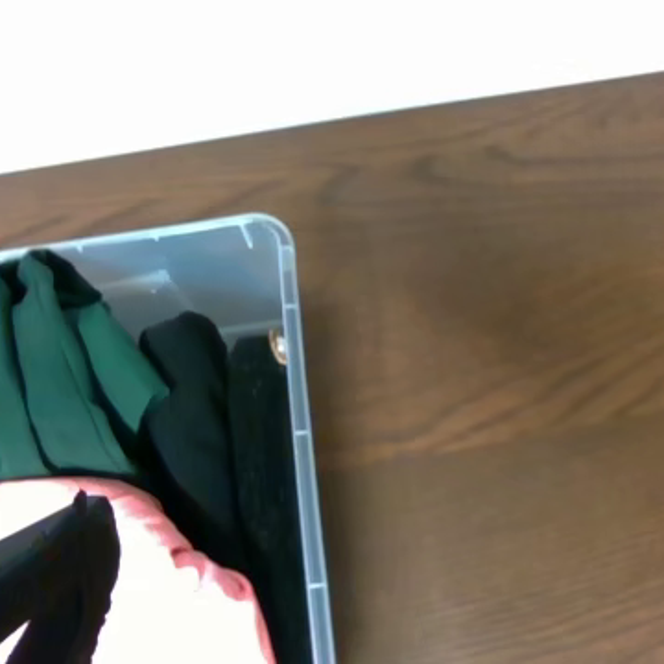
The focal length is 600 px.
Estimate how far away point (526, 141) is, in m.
0.591
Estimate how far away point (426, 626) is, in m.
0.414
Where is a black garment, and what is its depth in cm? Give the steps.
Position in the image: (183, 432)
Edges: (143, 448), (228, 440)
Size in the image = √((228 - 143)² + (448 - 440)²) = 85 px
True size ≈ 4.6 cm
Distance from the camera = focal length × true size / size in the image = 600 × 4.6 / 85 = 32.5 cm
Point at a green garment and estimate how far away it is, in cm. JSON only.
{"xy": [23, 386], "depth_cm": 31.9}
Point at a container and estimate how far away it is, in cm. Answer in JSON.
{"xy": [213, 268], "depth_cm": 42.2}
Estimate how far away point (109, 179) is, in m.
0.578
